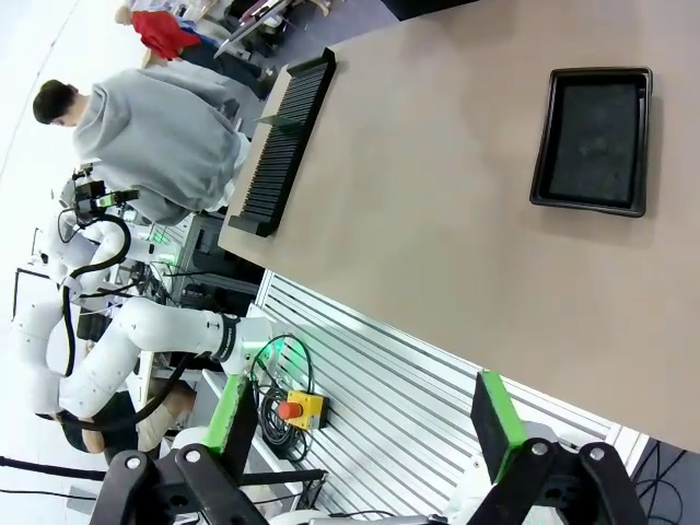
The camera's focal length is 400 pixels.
closer one? the spot at (356,481) / the spot at (657,104)
A. the spot at (657,104)
B. the spot at (356,481)
A.

Depth estimate for the spot at (209,283), please.
A. 0.496 m
B. 1.006 m
C. 2.041 m
D. 0.244 m
C.

In this picture, how far from the camera is the spot at (547,86)?
A. 0.451 m
B. 0.241 m
A.

Estimate the camera's range to the spot at (686,243).
A. 0.036 m
B. 0.072 m
C. 0.146 m
D. 0.295 m
D.

Tell me the distance from the viewpoint to the spot at (498,38).
A. 0.200 m
B. 0.325 m
C. 0.123 m
D. 0.527 m
D.

From this vantage point, how far off is the spot at (452,97)?
A. 0.287 m
B. 0.577 m
B.

